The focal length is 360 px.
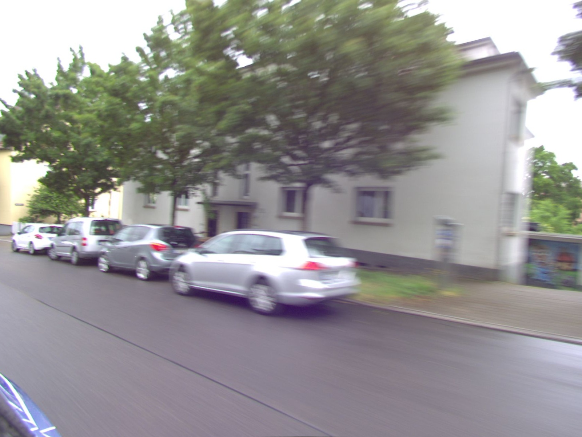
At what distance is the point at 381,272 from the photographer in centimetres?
953

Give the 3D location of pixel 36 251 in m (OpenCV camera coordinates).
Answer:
(-12.20, 1.55, 17.96)

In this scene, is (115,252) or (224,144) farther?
(224,144)

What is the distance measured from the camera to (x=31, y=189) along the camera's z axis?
34140 mm

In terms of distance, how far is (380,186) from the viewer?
12304 millimetres

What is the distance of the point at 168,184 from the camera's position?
1545 centimetres

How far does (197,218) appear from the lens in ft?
64.7

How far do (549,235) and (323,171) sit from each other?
38.2 ft

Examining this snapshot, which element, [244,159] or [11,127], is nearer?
[244,159]

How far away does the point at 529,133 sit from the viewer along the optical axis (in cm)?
1183

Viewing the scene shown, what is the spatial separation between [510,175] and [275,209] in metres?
8.99

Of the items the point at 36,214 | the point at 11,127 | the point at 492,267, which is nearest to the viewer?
the point at 492,267

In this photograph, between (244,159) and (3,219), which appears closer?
(244,159)

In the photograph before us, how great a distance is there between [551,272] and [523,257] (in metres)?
5.24

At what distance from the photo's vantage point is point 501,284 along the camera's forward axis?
9365 mm

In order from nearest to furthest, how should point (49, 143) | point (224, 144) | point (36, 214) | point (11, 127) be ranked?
point (224, 144) < point (11, 127) < point (49, 143) < point (36, 214)

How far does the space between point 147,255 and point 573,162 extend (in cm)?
5721

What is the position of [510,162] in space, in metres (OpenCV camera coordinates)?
(6.03, -1.50, 9.73)

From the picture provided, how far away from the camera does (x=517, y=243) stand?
36.9ft

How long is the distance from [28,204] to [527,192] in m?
38.7

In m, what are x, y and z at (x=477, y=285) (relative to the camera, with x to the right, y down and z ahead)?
(4.87, 1.70, 9.31)

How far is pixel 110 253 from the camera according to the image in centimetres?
1182

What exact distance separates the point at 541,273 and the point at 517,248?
242 inches
